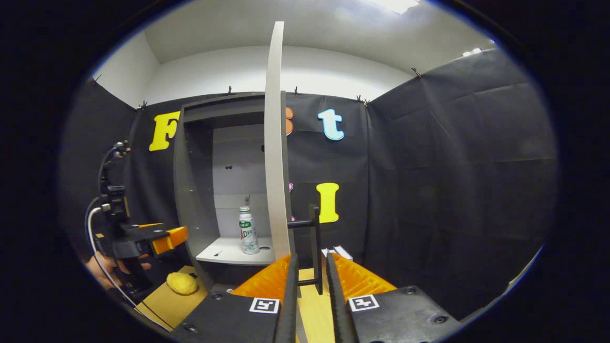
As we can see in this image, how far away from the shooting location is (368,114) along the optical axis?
4.391ft

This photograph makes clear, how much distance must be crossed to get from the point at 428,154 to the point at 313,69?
4.073 feet

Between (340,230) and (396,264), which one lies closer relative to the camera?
(396,264)

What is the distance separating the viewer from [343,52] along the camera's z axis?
4.782ft

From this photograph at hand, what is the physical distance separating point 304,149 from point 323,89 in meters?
0.647

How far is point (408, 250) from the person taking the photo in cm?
84.0

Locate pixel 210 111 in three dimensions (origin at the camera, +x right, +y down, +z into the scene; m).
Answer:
(-0.322, -0.236, 0.477)

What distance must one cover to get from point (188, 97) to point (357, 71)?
1.606 m

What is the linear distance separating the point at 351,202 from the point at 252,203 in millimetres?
797

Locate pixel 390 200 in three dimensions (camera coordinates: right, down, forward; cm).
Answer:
(61.0, 23.1, 107.3)

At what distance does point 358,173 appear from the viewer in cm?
130.4

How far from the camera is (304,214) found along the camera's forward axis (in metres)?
1.183

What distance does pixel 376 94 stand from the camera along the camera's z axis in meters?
1.469

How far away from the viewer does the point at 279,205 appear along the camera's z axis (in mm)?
128

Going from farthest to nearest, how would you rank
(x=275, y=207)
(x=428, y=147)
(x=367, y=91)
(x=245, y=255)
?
(x=367, y=91), (x=428, y=147), (x=245, y=255), (x=275, y=207)

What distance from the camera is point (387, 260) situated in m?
0.993

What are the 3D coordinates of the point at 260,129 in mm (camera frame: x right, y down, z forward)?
(-229, -248, 821)

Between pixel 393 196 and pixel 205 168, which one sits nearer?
pixel 205 168

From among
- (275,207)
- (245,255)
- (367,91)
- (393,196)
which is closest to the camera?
(275,207)

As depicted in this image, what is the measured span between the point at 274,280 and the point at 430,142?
1015 millimetres

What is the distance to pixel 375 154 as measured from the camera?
49.26 inches

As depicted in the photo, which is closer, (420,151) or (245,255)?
(245,255)

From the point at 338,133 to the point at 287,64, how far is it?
2.729 feet
